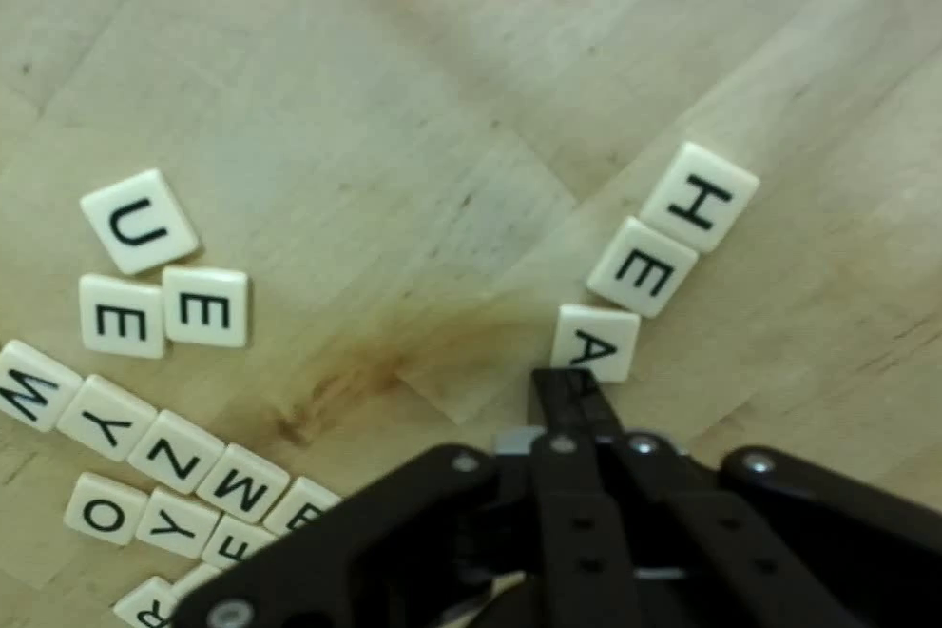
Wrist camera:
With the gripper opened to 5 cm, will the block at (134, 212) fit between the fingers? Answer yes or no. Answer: Yes
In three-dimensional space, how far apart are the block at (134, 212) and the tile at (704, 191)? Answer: 12.3 cm
